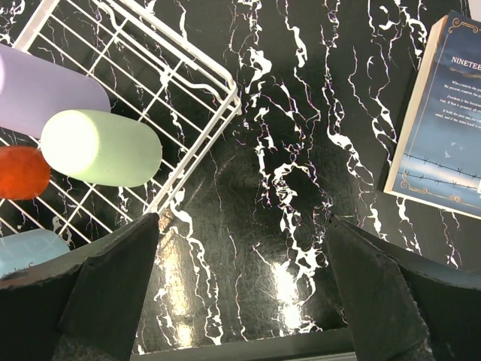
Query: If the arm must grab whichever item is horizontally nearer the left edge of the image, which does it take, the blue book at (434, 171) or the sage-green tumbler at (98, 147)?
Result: the sage-green tumbler
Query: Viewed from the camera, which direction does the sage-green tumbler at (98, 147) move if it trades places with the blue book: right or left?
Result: right
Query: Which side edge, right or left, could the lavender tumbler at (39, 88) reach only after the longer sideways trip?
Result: right
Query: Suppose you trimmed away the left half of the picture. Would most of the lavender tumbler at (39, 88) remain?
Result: no
